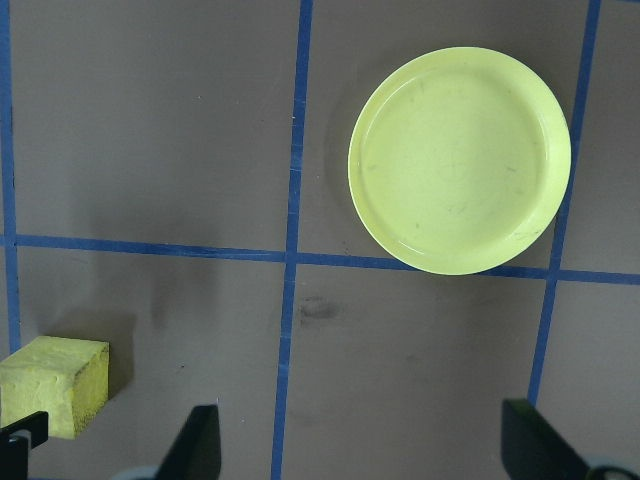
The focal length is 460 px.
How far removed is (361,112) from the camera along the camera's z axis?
0.37 meters

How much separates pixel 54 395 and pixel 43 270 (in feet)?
0.36

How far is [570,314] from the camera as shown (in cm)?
42.6

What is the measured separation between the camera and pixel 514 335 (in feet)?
1.41

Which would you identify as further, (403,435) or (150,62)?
(403,435)

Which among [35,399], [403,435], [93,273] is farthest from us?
[403,435]

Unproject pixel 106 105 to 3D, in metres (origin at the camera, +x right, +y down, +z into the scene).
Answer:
(-0.179, -0.111, 0.381)

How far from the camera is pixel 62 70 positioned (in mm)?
375

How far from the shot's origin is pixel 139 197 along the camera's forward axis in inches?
15.58

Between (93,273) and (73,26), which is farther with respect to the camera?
(93,273)

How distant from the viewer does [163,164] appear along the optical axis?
0.39 meters

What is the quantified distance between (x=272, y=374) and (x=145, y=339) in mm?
120

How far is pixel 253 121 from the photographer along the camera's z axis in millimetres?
386

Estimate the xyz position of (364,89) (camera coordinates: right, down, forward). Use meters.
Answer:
(0.034, -0.124, 0.384)

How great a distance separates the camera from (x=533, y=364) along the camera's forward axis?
1.424 feet

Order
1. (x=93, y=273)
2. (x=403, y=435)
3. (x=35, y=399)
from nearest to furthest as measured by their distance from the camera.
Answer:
(x=35, y=399) → (x=93, y=273) → (x=403, y=435)

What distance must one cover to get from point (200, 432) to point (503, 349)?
368 mm

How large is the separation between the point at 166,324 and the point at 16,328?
0.14 metres

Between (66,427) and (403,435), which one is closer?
(66,427)

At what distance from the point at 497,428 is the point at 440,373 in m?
0.08

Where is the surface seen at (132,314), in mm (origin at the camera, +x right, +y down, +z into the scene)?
(-172, 67, 415)

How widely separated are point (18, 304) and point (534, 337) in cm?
46.9

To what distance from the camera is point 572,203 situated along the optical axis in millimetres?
406
